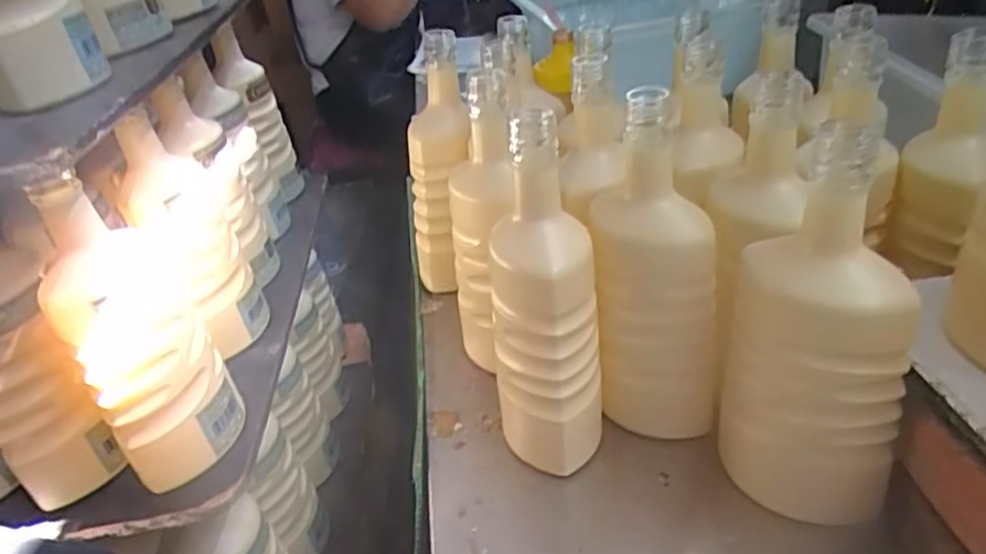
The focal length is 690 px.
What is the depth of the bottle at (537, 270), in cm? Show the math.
Edge pixels: (535, 108), (556, 476)
Physical size ≈ 25.3 cm
Apparent size = √((556 − 535)² + (476 − 108)²) = 369 px
Depth = focal length × physical size ÷ apparent size = 690 × 25.3 ÷ 369 = 47.3 cm
